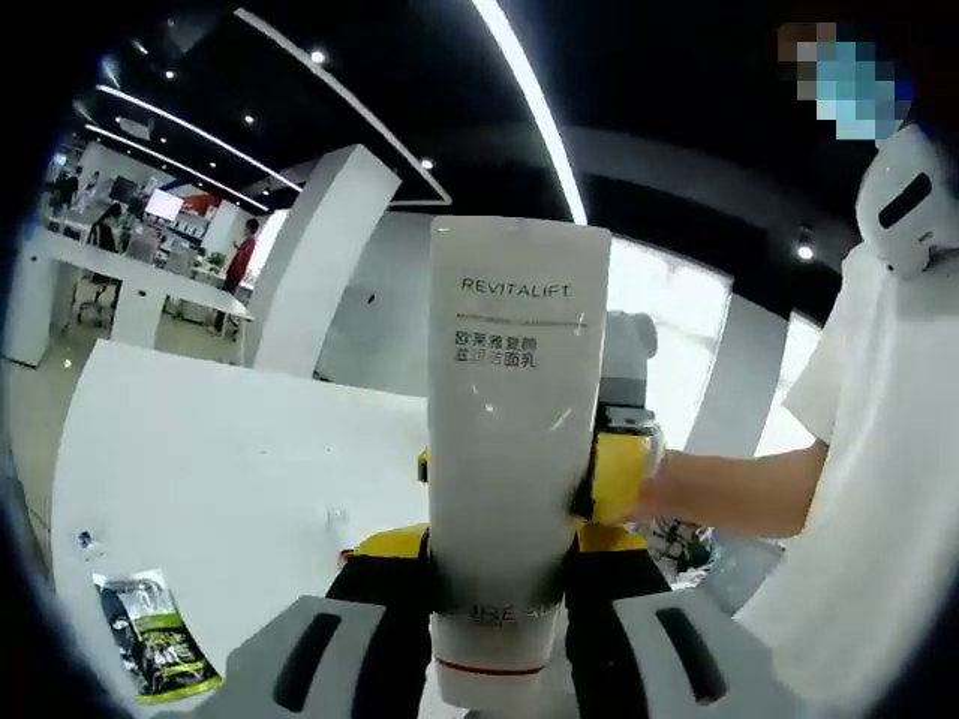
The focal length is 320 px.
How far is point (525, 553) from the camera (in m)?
0.08
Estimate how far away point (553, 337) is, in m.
0.07
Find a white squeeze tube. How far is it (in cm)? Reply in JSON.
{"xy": [517, 295], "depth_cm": 7.1}
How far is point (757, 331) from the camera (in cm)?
199.7
